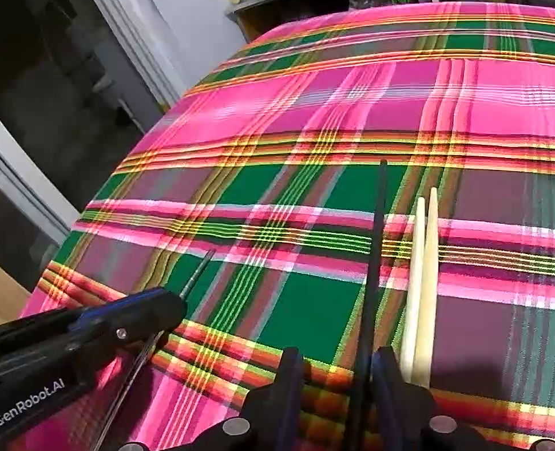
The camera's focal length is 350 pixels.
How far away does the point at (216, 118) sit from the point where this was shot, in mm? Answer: ~330 millimeters.
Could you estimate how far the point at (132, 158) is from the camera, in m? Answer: ~0.367 meters.
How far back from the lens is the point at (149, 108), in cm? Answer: ~181.0 centimeters.
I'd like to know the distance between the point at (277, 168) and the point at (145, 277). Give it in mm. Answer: ~111 millimeters.
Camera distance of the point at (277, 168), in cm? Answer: ~22.9 centimeters.
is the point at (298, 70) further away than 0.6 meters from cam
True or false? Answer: False.
